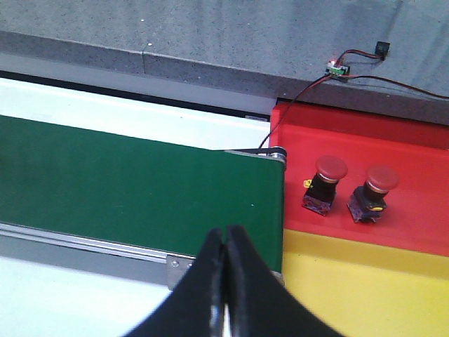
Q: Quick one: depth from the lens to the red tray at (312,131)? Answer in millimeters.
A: About 582 mm.
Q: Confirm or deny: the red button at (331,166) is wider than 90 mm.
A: Nope.
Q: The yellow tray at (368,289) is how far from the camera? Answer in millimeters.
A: About 391 mm.
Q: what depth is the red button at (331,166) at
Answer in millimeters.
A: About 418 mm.
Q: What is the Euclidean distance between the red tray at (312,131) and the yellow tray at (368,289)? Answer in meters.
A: About 0.272 m.
